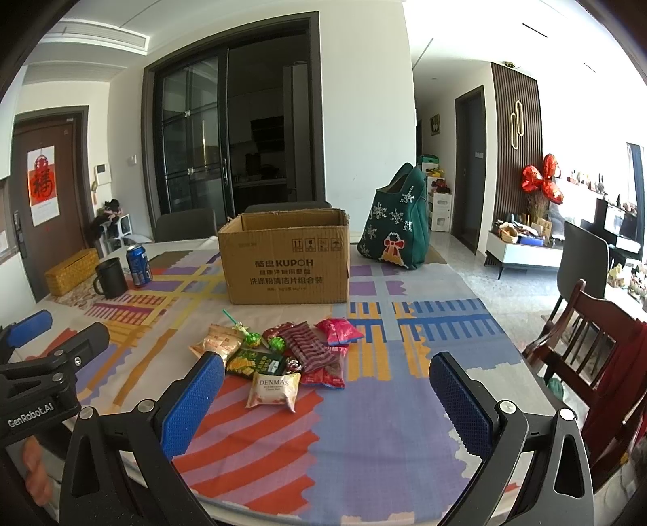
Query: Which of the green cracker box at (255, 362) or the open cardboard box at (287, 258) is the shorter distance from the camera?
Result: the green cracker box
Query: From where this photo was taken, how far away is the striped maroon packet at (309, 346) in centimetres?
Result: around 32.7 cm
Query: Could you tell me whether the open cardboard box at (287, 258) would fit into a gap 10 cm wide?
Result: no
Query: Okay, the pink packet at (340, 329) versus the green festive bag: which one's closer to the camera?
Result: the pink packet
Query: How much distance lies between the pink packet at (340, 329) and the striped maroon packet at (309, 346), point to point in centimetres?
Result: around 5.4 cm
